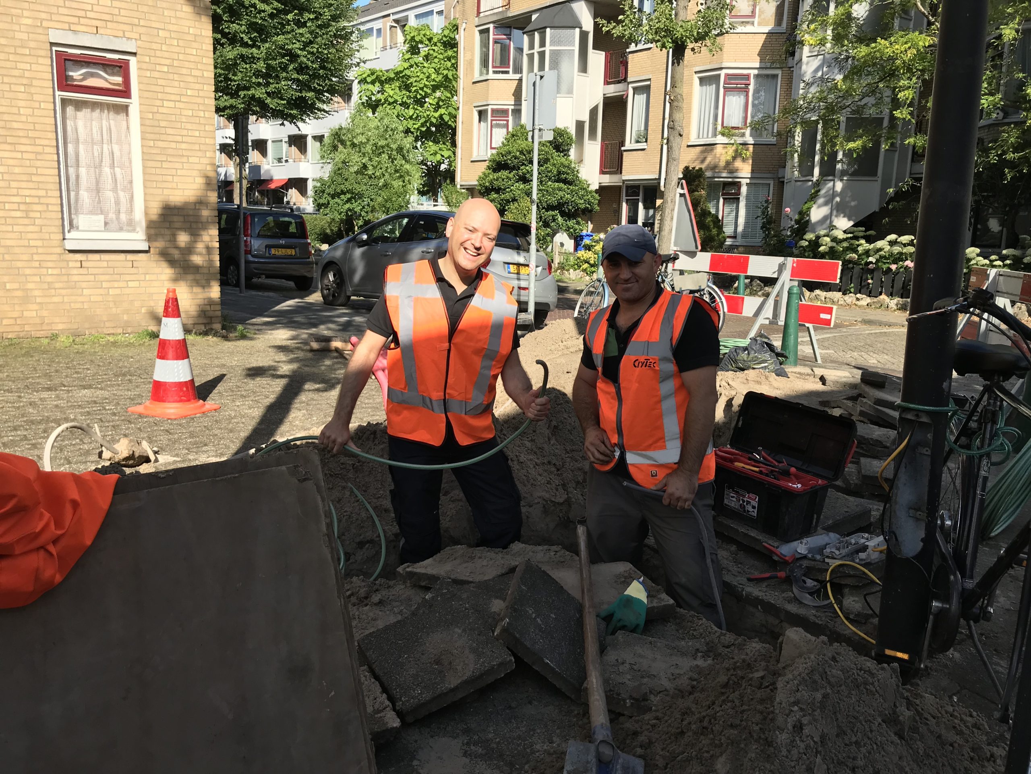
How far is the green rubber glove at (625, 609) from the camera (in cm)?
338.1
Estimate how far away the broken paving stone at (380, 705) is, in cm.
270.5
